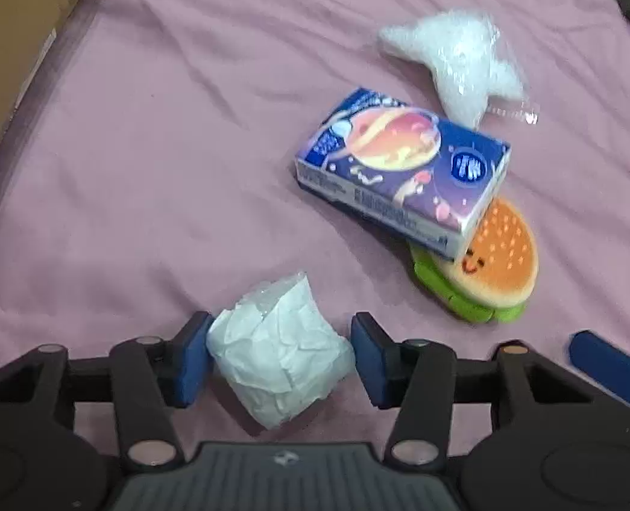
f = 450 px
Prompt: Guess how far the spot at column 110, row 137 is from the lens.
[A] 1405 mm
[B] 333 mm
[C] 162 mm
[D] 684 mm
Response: [C]

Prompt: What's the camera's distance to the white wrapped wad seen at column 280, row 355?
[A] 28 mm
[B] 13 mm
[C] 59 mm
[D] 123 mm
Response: [D]

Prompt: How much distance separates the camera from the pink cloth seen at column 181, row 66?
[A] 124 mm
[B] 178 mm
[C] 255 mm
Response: [B]

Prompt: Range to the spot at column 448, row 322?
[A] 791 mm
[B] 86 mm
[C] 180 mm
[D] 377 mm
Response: [C]

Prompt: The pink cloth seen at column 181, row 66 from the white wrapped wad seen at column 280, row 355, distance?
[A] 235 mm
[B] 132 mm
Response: [B]

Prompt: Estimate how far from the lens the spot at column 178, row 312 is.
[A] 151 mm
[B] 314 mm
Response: [A]

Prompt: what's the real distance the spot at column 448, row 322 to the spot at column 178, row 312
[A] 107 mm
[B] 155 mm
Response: [A]

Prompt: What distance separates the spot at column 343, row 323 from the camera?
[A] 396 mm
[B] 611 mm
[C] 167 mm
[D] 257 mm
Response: [C]

